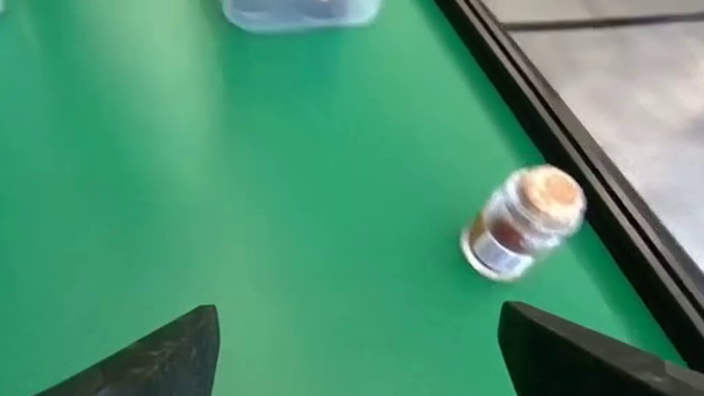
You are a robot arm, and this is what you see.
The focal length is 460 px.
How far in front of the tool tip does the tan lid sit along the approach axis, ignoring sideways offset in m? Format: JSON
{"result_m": 0.114}
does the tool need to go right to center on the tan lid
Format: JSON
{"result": true}
